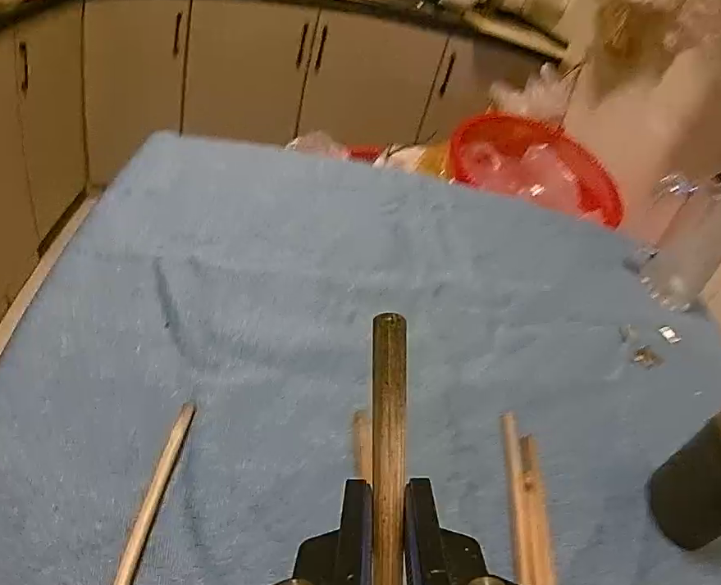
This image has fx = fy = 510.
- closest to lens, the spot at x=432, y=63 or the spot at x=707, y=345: the spot at x=707, y=345
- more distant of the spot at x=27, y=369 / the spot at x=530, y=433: the spot at x=530, y=433
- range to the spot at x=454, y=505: 270 mm
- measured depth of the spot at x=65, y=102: 1248 mm
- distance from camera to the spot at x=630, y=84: 943 mm
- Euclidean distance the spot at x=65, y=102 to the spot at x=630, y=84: 1501 mm
